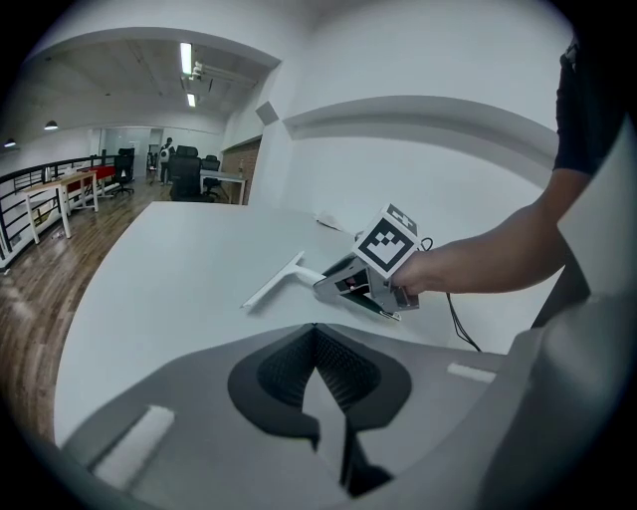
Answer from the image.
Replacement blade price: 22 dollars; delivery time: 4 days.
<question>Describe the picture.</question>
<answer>A person's arm holds a device with a black-and-white marker cube over a white table, near a white T-shaped tool, with office chairs and desks in the background.</answer>
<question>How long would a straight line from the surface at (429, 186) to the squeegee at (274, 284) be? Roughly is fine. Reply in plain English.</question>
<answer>Roughly 76 cm.</answer>
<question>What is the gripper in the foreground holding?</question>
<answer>The gripper in the foreground doesn't appear to be holding anything.</answer>
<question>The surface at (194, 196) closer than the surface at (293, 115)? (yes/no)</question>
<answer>no</answer>
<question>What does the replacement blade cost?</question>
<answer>22 dollars</answer>
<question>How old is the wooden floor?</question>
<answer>I can't tell the floor's age from the photo.</answer>
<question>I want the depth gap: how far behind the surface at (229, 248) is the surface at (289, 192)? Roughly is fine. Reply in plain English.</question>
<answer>Around 102 cm deeper.</answer>
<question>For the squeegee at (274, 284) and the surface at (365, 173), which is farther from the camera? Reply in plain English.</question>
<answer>It would be the surface at (365, 173).</answer>
